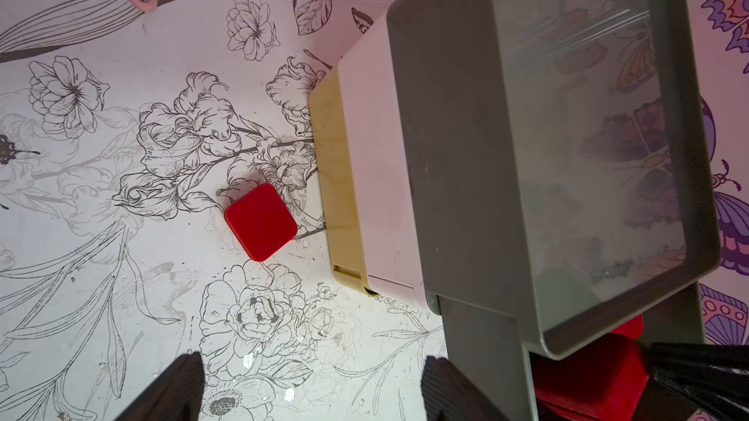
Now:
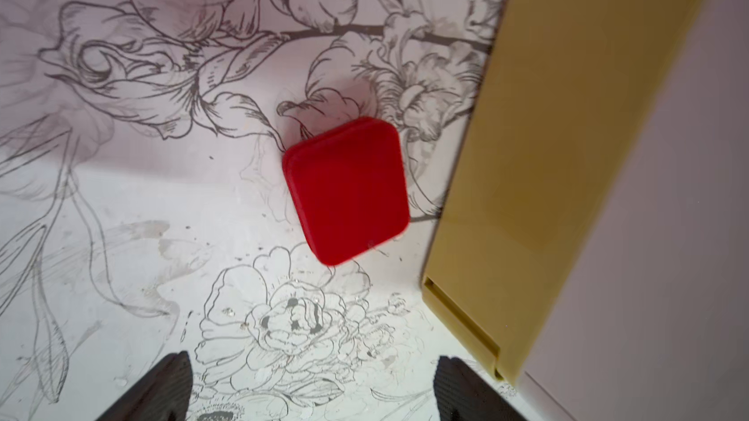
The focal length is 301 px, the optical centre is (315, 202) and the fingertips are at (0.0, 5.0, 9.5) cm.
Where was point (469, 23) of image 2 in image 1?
[298, 133]
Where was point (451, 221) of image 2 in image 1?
[334, 228]
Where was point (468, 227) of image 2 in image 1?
[347, 229]
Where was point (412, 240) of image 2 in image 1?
[316, 245]
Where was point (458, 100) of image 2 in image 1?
[308, 165]
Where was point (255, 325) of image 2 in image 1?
[234, 321]
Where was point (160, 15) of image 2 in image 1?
[158, 170]
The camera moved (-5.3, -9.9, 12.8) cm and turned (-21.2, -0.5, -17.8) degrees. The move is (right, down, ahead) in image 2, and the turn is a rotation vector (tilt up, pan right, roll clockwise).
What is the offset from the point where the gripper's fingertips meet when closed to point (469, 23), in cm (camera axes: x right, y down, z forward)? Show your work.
Same point in image 1: (298, 133)
Lens distortion: small
Without the rotation = (298, 133) rotated by (21.2, 0.5, 17.8) degrees = (343, -2)
Shift in x = 343 - 469 = -126 px
Pixels from centre = 343 - 315 = 28 px
Depth = (focal length * move right - pixels from centre * move ahead) / shift = (301 * (-5.3) - 28 * 12.8) / (-126) = (-1595.3 - 358.4) / (-126) = -1953.7 / (-126) = 15.5 cm
Right of the camera: about 7.9 cm
Down from the camera: about -8.6 cm
Offset = (right, down, depth) - fingertips = (7.9, -8.6, 15.5) - (0.0, 5.0, 9.5) = (7.9, -13.6, 6.0) cm
Between the fingers? no
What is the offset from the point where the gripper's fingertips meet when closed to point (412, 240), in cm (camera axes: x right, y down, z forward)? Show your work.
Same point in image 1: (316, 245)
Lens distortion: small
Without the rotation = (316, 245) rotated by (21.2, 0.5, 17.8) degrees = (323, 133)
Shift in y = 133 - 240 = -107 px
Pixels from centre = 133 - 202 = -69 px
Depth = (focal length * move down - pixels from centre * move ahead) / shift = (301 * (-9.9) - (-69) * 12.8) / (-107) = (-2979.9 - (-883.2)) / (-107) = -2096.7 / (-107) = 19.6 cm
Right of the camera: about 6.3 cm
Down from the camera: about 2.3 cm
Offset = (right, down, depth) - fingertips = (6.3, 2.3, 19.6) - (0.0, 5.0, 9.5) = (6.3, -2.7, 10.1) cm
Between the fingers? no
